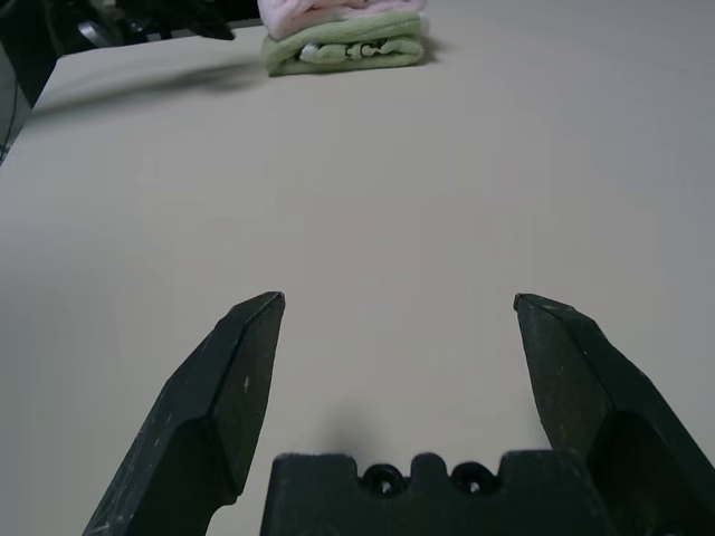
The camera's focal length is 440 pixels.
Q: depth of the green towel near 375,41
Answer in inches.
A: about 17.9 inches
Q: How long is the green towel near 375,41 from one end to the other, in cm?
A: about 16.6 centimetres
